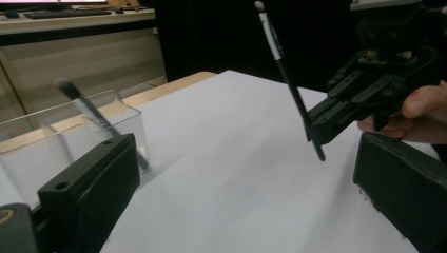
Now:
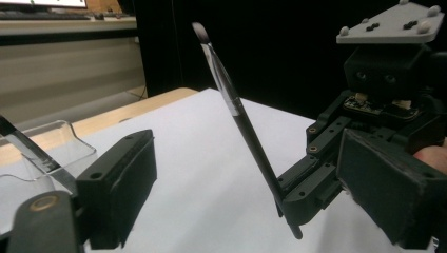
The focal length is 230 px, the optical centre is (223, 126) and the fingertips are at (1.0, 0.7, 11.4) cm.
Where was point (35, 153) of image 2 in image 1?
[94, 114]
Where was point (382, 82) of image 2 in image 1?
[387, 38]
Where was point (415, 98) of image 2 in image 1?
[415, 49]
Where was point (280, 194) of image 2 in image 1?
[309, 122]
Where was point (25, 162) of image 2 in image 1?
[87, 122]
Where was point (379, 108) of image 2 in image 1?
[385, 59]
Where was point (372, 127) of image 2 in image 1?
[379, 75]
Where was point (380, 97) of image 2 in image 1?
[386, 52]
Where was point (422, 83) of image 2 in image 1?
[418, 36]
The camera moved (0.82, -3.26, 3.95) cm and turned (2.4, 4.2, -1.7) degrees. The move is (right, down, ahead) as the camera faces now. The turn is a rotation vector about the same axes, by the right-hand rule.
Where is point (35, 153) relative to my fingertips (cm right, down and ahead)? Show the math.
In image 1: (94, 114)
Lens distortion: small
Corrected for the turn = (94, 114) rotated by (-2.4, -4.2, 1.7) degrees = (71, 119)
Disparity in x = 71 - 35 = 36 px
Pixels from centre = 71 - 223 = -152 px
Depth = (focal length × move right - pixels from centre × move ahead) / disparity = (230 × 0.82 - (-152) × 3.95) / 36 = (188.6 - (-600.4)) / 36 = 789 / 36 = 21.9 cm
Right of the camera ≈ -18.2 cm
Down from the camera ≈ 2.6 cm
Offset = (right, down, depth) - fingertips = (-18.2, 2.6, 21.9) - (1.0, 0.7, 11.4) = (-19.2, 1.9, 10.5) cm
Between the fingers? no
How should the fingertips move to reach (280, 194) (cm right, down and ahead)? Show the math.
In image 1: (309, 122)
Lens distortion: small
Corrected for the turn = (309, 122) rotated by (-2.4, -4.2, 1.7) degrees = (290, 134)
Disparity in y = 134 - 194 = -60 px
Pixels from centre = 134 - 126 = 8 px
Depth = (focal length × move down - pixels from centre × move ahead) / disparity = (230 × (-3.26) - 8 × 3.95) / (-60) = (-749.8 - 31.6) / (-60) = -781.4 / (-60) = 13.0 cm
Right of the camera = (x - centre x) × depth / focal length = (280 - 223) × 13.0 / 230 = 3.2 cm
Down from the camera = (y - centre y) × depth / focal length = (194 - 126) × 13.0 / 230 = 3.8 cm
Offset = (right, down, depth) - fingertips = (3.2, 3.8, 13.0) - (1.0, 0.7, 11.4) = (2.2, 3.1, 1.6) cm
Between the fingers? no
